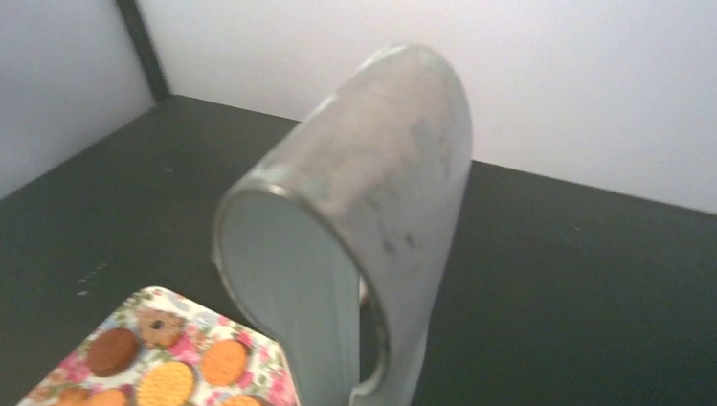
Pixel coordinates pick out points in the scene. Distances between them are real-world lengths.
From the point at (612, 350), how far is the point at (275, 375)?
roughly 29.3 cm
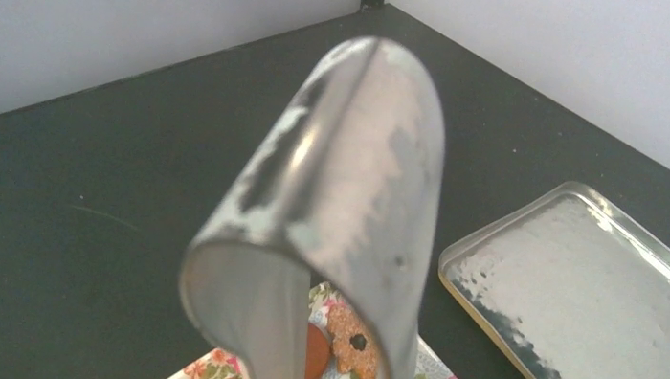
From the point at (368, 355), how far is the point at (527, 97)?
roughly 39.4 cm
